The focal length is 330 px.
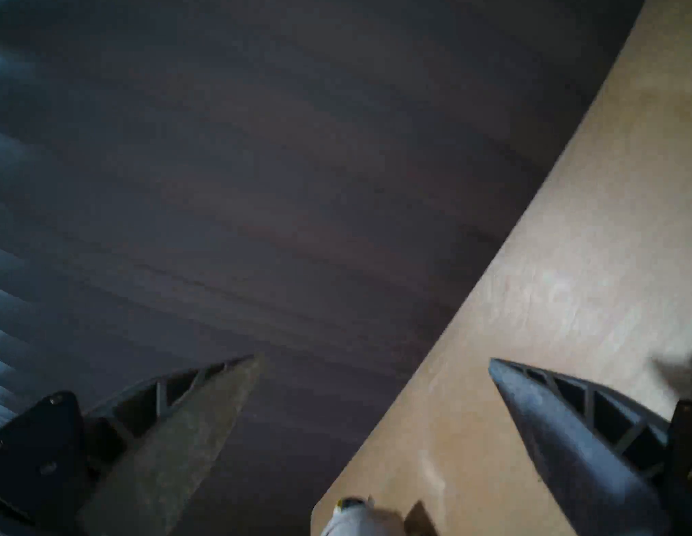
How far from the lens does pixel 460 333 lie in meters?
0.39

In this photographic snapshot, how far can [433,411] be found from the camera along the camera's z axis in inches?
15.15

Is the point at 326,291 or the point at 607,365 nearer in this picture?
the point at 607,365

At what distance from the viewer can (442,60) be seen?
0.46m

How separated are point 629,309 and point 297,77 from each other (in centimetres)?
48.4

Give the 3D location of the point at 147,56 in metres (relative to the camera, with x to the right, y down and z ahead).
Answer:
(-0.292, -0.305, 0.437)

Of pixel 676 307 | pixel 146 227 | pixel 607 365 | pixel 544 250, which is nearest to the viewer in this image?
pixel 676 307

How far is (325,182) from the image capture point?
52.7 centimetres

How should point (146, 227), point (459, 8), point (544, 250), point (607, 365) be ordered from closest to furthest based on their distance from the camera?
point (607, 365), point (544, 250), point (459, 8), point (146, 227)

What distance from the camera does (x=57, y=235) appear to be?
536mm

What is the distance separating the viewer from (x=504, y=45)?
17.63 inches

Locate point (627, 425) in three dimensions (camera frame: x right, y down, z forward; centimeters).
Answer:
(6.0, 3.4, 5.8)

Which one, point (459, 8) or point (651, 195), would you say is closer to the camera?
point (651, 195)

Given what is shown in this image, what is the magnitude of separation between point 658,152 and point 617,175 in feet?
0.12

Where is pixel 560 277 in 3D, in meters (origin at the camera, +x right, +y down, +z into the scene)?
(0.188, 0.008, 0.269)

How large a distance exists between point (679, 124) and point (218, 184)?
1.834 feet

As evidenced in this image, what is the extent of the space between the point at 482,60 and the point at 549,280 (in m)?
0.37

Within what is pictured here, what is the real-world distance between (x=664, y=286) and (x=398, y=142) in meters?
0.41

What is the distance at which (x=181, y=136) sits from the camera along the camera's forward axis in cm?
48.7

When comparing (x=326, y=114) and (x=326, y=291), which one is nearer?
(x=326, y=114)

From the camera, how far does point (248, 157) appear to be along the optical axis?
1.658ft

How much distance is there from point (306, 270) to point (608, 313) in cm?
45.5

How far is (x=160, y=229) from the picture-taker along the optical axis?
1.782 ft
